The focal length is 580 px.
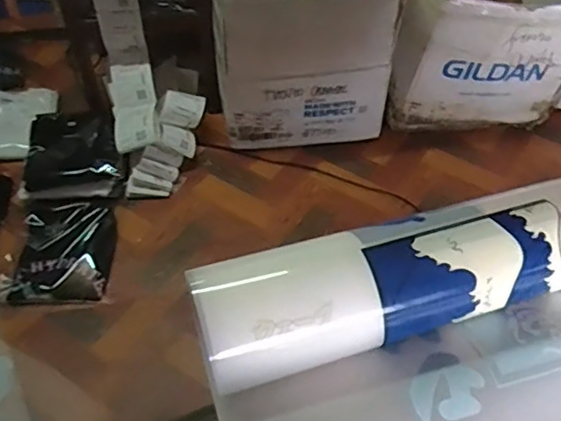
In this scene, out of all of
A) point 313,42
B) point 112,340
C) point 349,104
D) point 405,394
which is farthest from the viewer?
point 349,104

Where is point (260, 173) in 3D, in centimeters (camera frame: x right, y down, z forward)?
(-5.1, -9.4, 148.6)

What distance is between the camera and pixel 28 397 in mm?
1092

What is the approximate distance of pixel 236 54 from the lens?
4.292 feet

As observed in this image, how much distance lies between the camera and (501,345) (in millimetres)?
483

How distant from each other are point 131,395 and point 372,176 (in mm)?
766

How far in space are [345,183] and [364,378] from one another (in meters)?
1.027

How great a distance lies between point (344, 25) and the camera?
129.4 centimetres

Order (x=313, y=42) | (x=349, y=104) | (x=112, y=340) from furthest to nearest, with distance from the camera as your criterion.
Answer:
(x=349, y=104) → (x=313, y=42) → (x=112, y=340)

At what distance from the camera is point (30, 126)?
144.9cm

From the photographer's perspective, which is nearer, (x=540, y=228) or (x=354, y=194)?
(x=540, y=228)

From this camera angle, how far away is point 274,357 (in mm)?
452

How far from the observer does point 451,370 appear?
46.5 cm

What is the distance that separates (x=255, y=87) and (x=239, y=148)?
18.5cm

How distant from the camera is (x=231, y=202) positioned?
56.78 inches

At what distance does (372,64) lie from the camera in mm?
1373

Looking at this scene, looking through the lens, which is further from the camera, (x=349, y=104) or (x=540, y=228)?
(x=349, y=104)

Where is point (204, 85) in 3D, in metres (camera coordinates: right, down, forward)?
(-0.210, -0.349, 1.601)

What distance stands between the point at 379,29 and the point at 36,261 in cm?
91.2

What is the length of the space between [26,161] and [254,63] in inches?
23.19

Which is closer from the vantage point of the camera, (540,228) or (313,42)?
(540,228)

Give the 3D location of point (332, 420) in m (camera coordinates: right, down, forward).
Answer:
(0.040, 0.160, 0.448)

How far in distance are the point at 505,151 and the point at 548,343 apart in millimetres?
1080
